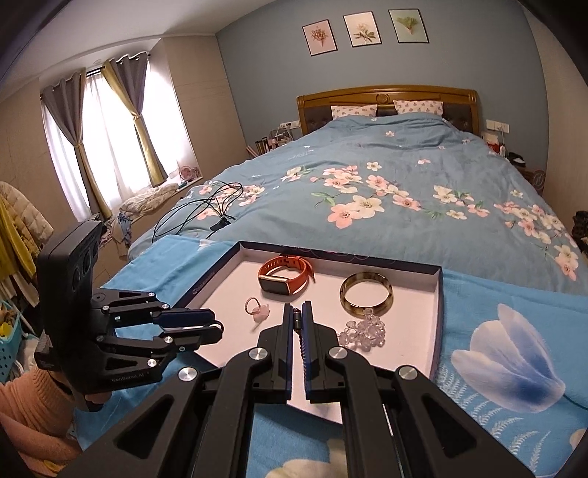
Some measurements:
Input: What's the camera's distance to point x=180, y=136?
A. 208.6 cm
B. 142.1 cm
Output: A
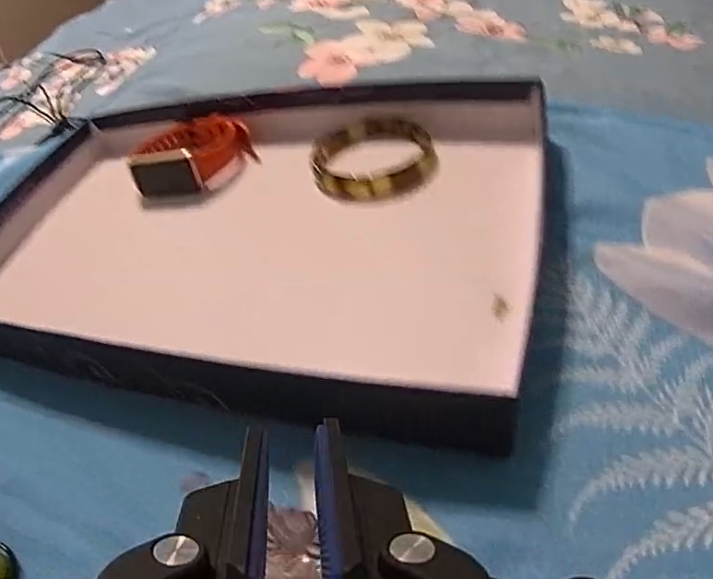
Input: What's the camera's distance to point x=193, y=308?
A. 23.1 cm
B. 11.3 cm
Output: A
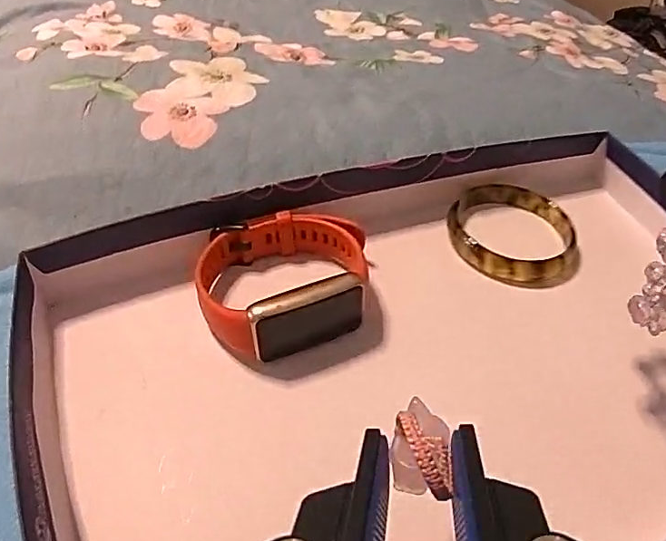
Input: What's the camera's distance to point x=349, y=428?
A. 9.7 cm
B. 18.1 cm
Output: B
